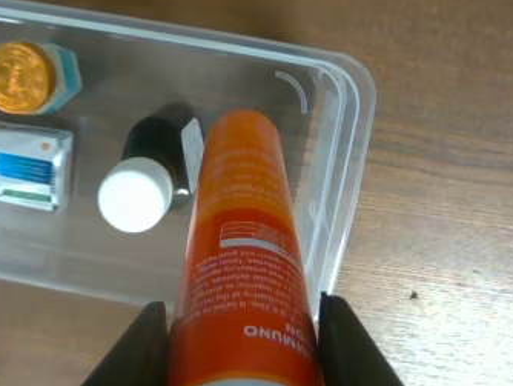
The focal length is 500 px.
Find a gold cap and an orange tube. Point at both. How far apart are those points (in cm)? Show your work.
Gold cap: pixel (17, 77), depth ≈ 26.9 cm
Orange tube: pixel (243, 339), depth ≈ 7.7 cm
Gap in the image plane ≈ 13.2 cm
Depth gap = 26.9 - 7.7 = 19.2 cm
Straight-line distance = sqrt(gap in the image plane^2 + depth gap^2) = sqrt(13.2^2 + 19.2^2) = 23.3 cm
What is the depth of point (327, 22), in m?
0.30
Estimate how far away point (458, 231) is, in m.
0.32
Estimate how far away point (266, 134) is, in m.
0.16
